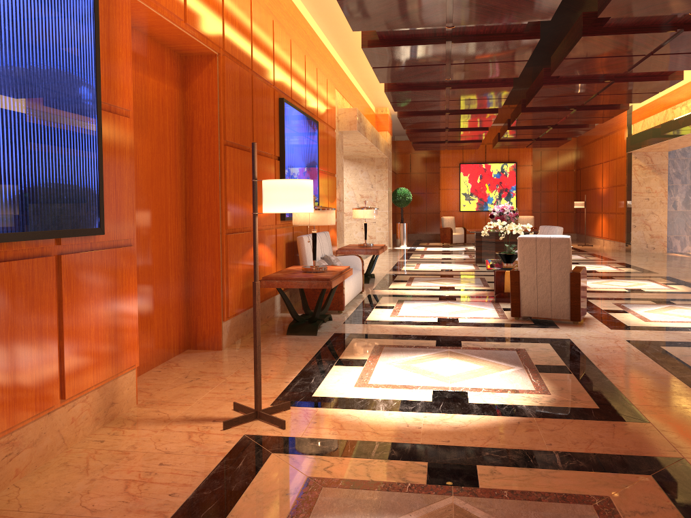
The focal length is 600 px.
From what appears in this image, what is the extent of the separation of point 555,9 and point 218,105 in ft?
11.7

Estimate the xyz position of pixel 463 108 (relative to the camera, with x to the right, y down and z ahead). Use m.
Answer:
(2.40, -3.05, 12.13)

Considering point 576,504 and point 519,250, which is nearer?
point 576,504

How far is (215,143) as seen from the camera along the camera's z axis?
209 inches

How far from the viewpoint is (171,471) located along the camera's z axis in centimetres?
297

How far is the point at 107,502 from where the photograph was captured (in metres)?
2.66

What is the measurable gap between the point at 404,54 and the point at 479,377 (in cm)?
483

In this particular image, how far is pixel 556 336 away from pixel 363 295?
3460mm

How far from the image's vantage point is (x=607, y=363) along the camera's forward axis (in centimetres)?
489

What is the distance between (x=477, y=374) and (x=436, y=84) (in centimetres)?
679

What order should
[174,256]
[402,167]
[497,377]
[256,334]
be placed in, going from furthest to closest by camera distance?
[402,167] > [174,256] > [497,377] > [256,334]

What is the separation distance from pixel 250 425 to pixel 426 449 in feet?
3.45

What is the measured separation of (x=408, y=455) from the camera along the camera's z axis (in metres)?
3.12

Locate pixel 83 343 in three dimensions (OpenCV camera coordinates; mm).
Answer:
(-1420, 456, 3293)

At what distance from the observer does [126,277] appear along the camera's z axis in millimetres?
3729

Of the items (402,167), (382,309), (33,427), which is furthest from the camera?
(402,167)

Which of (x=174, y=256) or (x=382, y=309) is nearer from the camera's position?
(x=174, y=256)

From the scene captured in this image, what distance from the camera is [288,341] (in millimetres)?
5816

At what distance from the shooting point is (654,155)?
16140 millimetres

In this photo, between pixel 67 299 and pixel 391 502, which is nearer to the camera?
pixel 391 502

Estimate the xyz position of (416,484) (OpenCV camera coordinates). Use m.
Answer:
(0.32, 1.03, 2.80)

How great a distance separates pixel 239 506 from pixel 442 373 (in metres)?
2.36

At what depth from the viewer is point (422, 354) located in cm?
523
